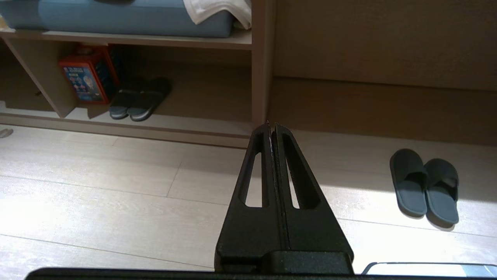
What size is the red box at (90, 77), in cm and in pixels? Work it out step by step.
Real span ≈ 16.1 cm
Opposite edges: (71, 86), (109, 70)
Span in pixels = √((109 - 71)² + (86 - 70)²) = 41 px
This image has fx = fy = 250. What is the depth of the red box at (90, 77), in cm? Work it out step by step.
Distance from the camera = focal length · real span / span in pixels = 250 · 16.1 / 41 = 98.2 cm
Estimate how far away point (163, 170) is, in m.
0.938
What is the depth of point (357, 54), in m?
1.187
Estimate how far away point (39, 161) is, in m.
0.972
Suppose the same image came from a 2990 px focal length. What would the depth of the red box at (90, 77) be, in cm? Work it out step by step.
Distance from the camera = focal length · real span / span in pixels = 2990 · 16.1 / 41 = 1174.1 cm
